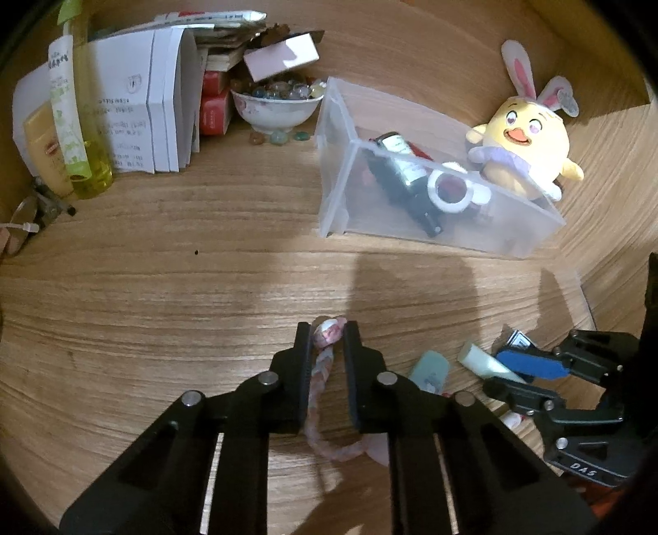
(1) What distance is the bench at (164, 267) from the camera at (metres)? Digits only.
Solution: 0.137
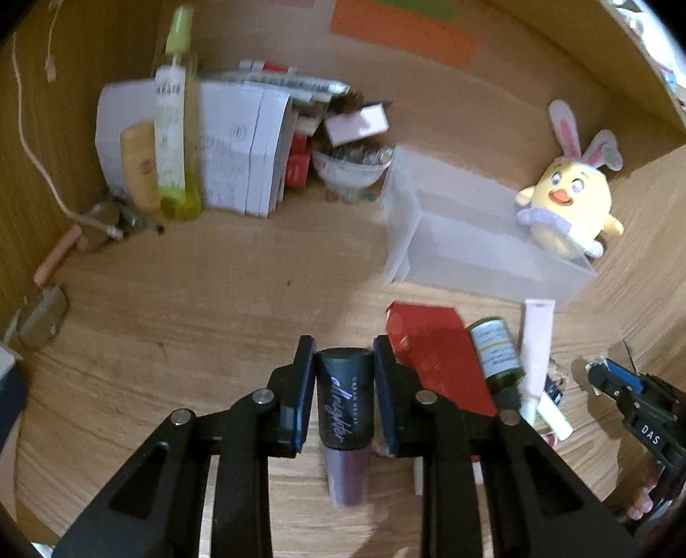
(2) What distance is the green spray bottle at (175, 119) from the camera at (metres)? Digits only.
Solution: 0.181
